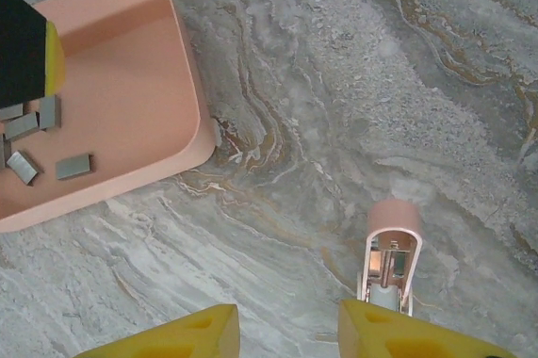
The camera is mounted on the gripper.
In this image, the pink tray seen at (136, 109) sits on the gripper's left.
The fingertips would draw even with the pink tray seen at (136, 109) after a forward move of 7.2 inches.
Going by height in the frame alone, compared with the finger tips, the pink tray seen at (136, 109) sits higher.
